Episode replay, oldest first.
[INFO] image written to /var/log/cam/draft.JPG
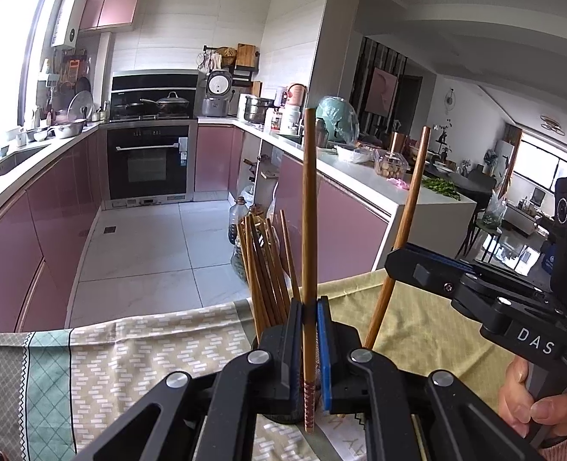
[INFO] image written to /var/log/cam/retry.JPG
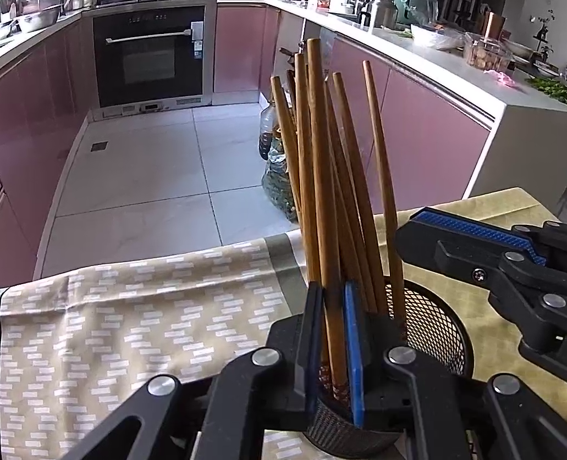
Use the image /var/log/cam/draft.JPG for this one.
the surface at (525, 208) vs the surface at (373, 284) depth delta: 2.78 m
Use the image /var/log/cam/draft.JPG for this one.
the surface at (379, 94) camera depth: 3.31 m
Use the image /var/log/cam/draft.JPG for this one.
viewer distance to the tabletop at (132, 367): 0.27 m
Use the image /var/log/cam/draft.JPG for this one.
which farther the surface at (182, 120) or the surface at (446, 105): The surface at (446, 105)
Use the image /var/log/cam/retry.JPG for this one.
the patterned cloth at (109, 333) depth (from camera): 0.24 m
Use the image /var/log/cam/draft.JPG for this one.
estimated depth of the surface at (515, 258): 2.97 m
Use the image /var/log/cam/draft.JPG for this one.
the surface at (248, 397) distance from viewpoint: 0.06 m
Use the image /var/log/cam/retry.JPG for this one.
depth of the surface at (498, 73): 0.68 m
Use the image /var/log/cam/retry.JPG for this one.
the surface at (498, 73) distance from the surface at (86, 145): 2.13 m
